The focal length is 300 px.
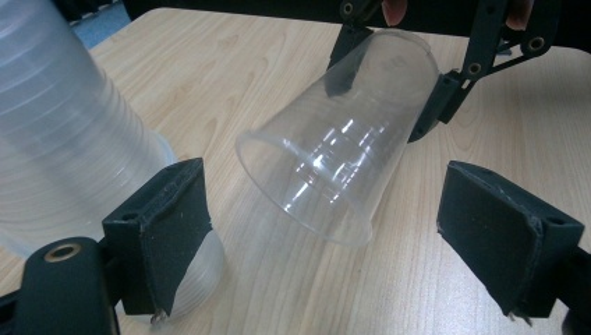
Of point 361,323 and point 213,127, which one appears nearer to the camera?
point 361,323

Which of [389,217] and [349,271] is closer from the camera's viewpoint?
[349,271]

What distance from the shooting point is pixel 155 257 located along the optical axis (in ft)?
0.224

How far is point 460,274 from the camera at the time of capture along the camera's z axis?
18.3 cm

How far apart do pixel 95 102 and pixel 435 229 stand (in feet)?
0.661

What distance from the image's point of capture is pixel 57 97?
8.7 centimetres

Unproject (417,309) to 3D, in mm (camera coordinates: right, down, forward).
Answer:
(70, 81, 173)

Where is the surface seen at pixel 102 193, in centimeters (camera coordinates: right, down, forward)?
(-6.9, 0.9, 10.8)

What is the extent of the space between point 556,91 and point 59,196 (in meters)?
0.386

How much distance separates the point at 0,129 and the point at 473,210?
5.21 inches

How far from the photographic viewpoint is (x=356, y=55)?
0.142m

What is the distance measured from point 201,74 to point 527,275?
35.4cm

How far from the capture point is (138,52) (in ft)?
1.308

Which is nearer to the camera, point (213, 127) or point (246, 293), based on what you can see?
point (246, 293)

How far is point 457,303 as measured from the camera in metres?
0.173

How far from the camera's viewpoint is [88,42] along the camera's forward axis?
1757mm

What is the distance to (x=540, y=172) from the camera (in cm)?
22.7

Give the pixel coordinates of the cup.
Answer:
[335, 161]
